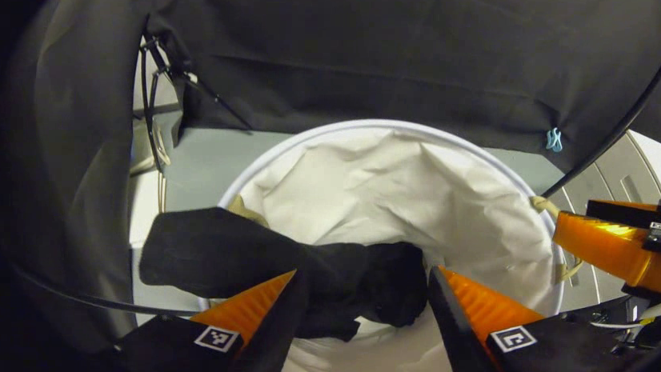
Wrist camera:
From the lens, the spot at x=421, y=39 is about 53.3 cm away.
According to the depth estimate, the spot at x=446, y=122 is 75.1 cm from the camera.
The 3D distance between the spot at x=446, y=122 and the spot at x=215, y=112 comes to 79.8 cm.
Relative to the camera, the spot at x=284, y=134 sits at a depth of 85.6 cm.
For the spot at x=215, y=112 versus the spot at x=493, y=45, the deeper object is the spot at x=215, y=112.
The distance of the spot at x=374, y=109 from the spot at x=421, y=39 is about 32.2 cm.
